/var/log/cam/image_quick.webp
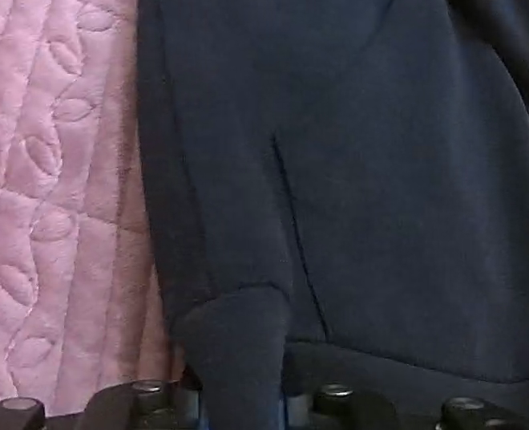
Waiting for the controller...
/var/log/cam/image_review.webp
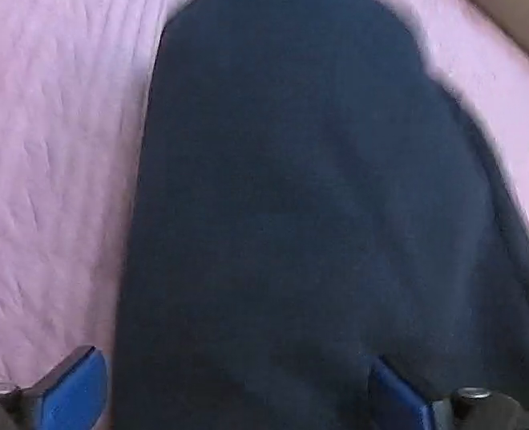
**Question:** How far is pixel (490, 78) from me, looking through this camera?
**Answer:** I'd estimate 29.2 in.

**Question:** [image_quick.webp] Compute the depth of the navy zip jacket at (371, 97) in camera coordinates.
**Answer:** It's 9.2 in away.

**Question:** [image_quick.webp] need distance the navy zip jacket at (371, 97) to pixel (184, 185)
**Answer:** Estimated: 4.0 in.

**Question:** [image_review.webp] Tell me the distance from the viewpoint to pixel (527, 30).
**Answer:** It's 37.1 in away.

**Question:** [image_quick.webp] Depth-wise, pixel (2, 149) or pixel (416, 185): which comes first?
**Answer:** Pixel (2, 149) is closest.

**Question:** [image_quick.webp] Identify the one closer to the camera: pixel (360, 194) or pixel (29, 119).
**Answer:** Pixel (29, 119) is in front.

